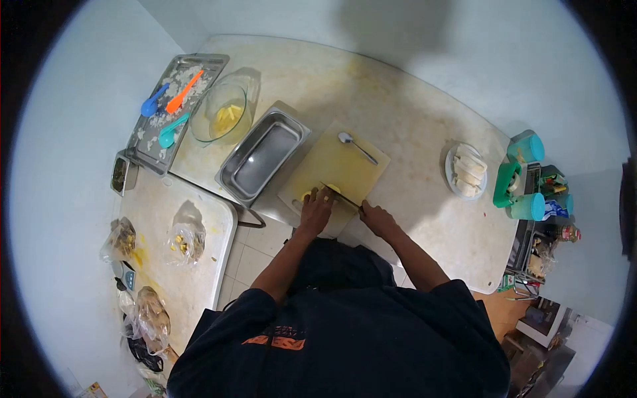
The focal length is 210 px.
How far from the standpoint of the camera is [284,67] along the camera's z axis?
699 mm

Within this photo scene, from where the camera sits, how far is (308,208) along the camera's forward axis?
59.7 centimetres

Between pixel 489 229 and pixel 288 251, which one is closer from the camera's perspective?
pixel 288 251

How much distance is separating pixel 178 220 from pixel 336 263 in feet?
2.181

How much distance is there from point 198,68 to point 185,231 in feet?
2.522

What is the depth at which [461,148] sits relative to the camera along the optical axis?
634 mm

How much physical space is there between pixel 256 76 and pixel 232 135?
0.288 metres

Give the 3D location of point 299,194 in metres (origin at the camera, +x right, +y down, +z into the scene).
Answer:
(-0.079, -0.043, 0.678)

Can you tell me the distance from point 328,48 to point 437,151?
2.071 feet

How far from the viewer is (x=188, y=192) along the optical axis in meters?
0.682

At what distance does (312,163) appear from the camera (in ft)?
2.226

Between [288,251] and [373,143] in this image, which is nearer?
[288,251]

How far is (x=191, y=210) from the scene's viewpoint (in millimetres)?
685

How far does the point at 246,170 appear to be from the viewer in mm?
725

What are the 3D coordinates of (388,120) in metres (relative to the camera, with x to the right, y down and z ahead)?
(0.242, -0.322, 0.684)

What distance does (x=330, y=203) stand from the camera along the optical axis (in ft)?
2.113

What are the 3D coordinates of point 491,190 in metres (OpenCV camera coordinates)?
(0.734, -0.072, 0.661)

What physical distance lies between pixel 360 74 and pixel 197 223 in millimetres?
862

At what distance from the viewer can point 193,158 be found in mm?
686

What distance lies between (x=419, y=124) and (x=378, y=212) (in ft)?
1.302
